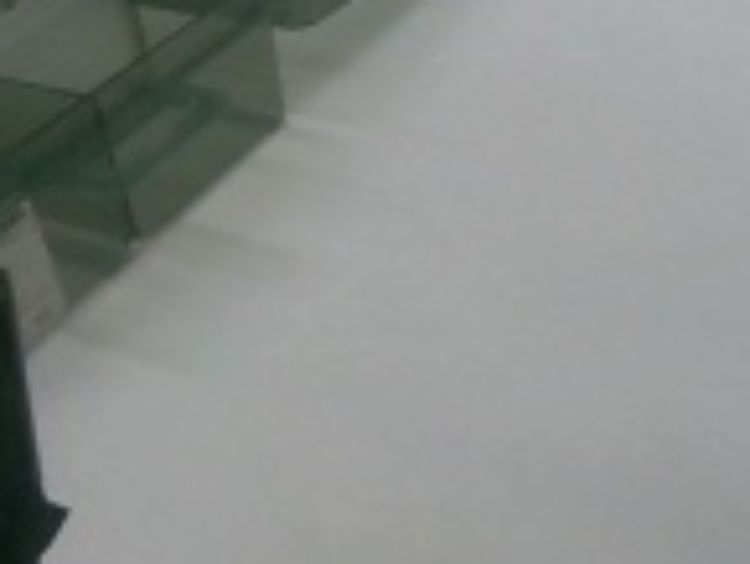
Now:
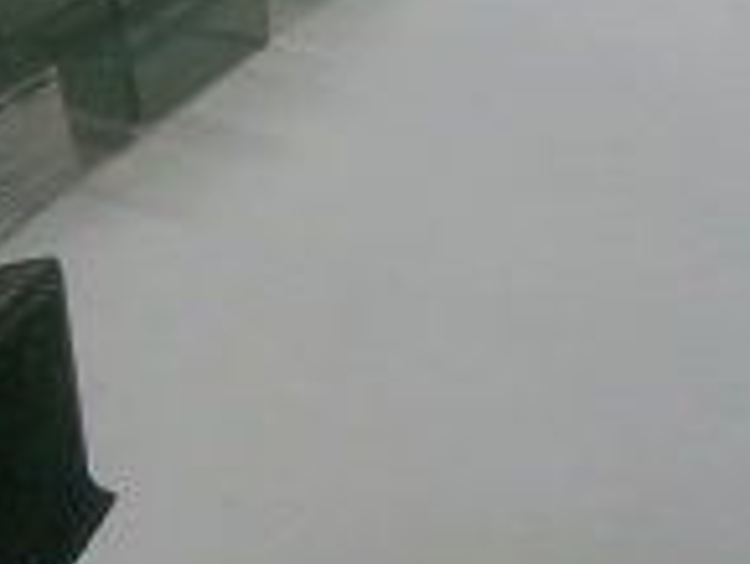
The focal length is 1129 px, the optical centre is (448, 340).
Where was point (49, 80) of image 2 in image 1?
[23, 216]
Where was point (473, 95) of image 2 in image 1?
[518, 187]
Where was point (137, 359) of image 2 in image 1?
out of view
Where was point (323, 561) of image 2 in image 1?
out of view
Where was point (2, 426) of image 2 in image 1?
on the gripper
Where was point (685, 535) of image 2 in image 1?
out of view
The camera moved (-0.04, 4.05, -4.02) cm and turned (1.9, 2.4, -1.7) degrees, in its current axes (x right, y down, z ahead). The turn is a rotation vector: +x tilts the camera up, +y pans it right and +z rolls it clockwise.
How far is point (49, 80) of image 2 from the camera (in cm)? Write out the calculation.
Match in image 1: (23, 216)
Lens distortion: small
With the camera's turn undone = (23, 216) rotated by (-1.9, -2.4, 1.7) degrees = (-27, 239)
Disparity in y = 239 - 80 = 159 px
Pixels from centre = 239 - 340 = -101 px
Depth = (focal length * move down - pixels from centre * move ahead) / disparity = (1129 * 4.05 - (-101) * (-4.02)) / 159 = (4572.45 - 406.02) / 159 = 4166.43 / 159 = 26.2 cm
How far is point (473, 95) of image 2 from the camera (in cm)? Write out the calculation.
Match in image 1: (518, 187)
Lens distortion: small
With the camera's turn undone = (518, 187) rotated by (-1.9, -2.4, 1.7) degrees = (474, 227)
Disparity in y = 227 - 95 = 132 px
Pixels from centre = 227 - 340 = -113 px
Depth = (focal length * move down - pixels from centre * move ahead) / disparity = (1129 * 4.05 - (-113) * (-4.02)) / 132 = (4572.45 - 454.26) / 132 = 4118.19 / 132 = 31.2 cm
